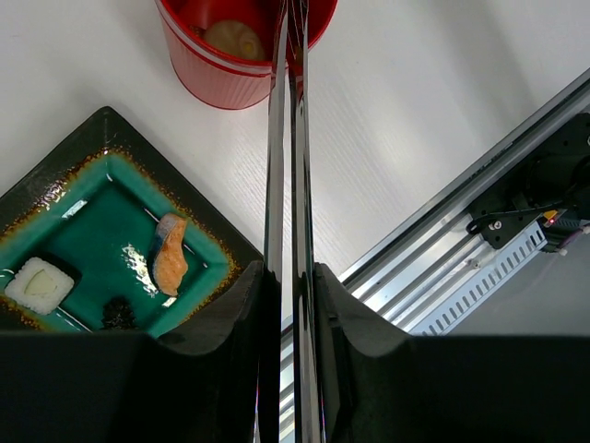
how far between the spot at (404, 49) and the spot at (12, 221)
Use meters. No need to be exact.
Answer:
around 0.40 meters
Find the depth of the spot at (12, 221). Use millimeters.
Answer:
around 292 millimeters
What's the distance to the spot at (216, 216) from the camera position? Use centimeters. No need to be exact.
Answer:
around 33 centimeters
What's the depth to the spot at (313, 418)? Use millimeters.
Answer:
around 108 millimeters
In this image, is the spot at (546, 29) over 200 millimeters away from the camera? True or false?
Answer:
true
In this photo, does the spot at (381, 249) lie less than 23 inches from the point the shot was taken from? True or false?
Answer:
true
